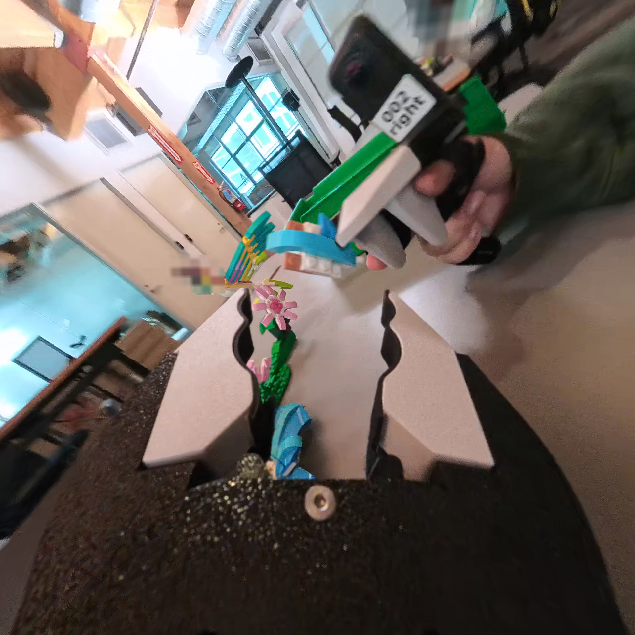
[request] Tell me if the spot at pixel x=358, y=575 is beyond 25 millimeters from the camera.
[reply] yes
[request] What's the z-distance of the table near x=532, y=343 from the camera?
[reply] 159 millimeters
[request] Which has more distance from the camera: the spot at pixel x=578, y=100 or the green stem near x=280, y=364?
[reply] the green stem near x=280, y=364
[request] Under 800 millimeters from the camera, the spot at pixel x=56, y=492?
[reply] yes
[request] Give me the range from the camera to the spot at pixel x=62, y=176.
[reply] 3395 millimeters
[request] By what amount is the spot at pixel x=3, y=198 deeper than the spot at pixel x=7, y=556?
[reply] 2588 millimeters
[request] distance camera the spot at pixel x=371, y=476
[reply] 163 millimeters
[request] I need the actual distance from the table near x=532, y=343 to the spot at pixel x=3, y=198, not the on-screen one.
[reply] 4733 millimeters
